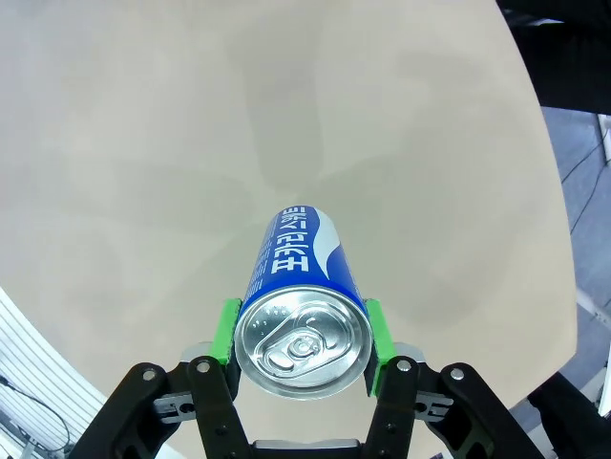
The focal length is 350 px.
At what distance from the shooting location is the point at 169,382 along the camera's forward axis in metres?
0.095

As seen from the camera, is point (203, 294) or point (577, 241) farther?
point (577, 241)

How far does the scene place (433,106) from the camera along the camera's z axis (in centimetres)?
28.0

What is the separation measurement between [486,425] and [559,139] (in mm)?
1748

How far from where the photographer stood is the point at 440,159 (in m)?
0.297

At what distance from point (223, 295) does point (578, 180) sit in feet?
6.077

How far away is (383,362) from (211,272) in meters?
0.230

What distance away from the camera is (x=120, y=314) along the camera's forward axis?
1.014ft

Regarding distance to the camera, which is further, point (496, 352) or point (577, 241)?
point (577, 241)

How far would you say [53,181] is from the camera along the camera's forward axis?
0.257 m

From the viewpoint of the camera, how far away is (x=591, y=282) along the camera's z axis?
1635 millimetres

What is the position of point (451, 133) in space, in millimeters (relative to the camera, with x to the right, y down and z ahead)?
(134, -96, 290)

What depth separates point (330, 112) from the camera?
0.894 feet

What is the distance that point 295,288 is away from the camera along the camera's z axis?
0.370 feet

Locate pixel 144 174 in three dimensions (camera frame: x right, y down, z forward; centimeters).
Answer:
(-14.0, -5.4, 26.9)

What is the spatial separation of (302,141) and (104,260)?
0.216 meters

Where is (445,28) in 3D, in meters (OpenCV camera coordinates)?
(0.127, -0.192, 0.256)

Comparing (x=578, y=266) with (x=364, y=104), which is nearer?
(x=364, y=104)

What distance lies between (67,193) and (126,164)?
7.1 cm

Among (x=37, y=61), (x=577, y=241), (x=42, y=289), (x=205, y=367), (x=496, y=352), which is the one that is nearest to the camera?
(x=205, y=367)

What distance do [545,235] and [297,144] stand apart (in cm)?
31.2

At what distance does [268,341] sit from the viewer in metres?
0.116

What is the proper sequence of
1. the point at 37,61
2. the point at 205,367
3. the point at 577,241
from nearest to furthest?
1. the point at 205,367
2. the point at 37,61
3. the point at 577,241
